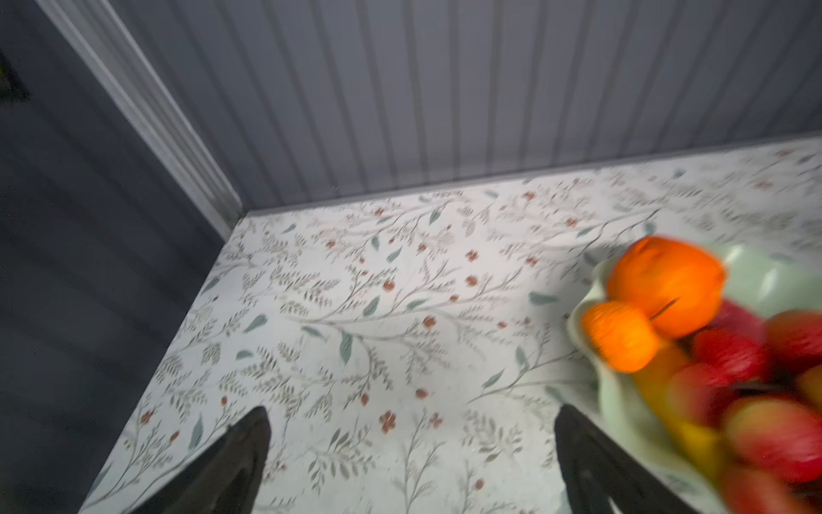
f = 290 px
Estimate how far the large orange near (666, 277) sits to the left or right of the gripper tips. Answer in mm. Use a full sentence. The lateral move that lines the hand up with the large orange near (666, 277) is 199 millimeters to the right.
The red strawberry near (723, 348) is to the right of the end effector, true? Yep.
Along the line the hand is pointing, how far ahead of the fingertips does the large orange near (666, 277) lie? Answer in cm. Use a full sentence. Ignoring sideways offset, the large orange near (666, 277) is ahead of the fingertips along the approach axis by 12.9 centimeters.
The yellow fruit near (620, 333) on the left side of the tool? Nope.
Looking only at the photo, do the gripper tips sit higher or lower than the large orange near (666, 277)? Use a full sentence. The gripper tips are lower in the photo.
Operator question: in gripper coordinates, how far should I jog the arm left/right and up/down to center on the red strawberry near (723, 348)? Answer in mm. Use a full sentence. Aligning the claw with the red strawberry near (723, 348) in the gripper's own frame takes 221 millimeters to the right and 57 millimeters down.
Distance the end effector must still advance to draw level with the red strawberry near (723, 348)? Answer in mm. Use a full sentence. Projected onto the approach axis, the distance from the fingertips to the red strawberry near (723, 348) comes to 90 millimeters.
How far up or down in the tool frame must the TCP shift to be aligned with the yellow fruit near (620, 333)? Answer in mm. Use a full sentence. The up/down offset of the yellow fruit near (620, 333) from the tool axis, in the tool frame, is 57 millimeters down.
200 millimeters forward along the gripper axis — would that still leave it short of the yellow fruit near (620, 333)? Nope.
